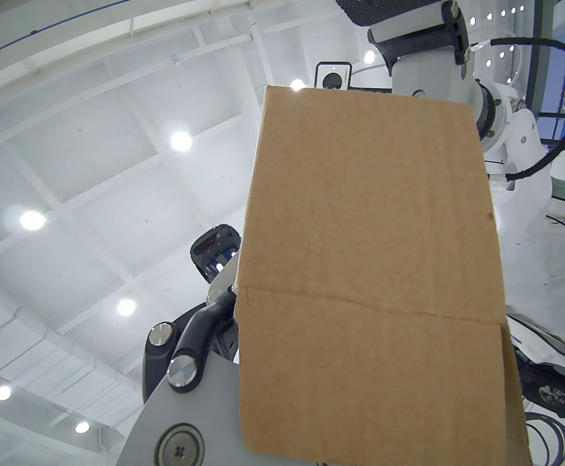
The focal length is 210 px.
Measured from the camera, point (436, 86) is 12 centimetres away.
Checking point (429, 16) against point (52, 416), the farther from the camera turns out to be point (52, 416).
The depth of point (156, 28) is 286 centimetres.
Relative to the camera, point (106, 136) sits at a depth of 315 centimetres.
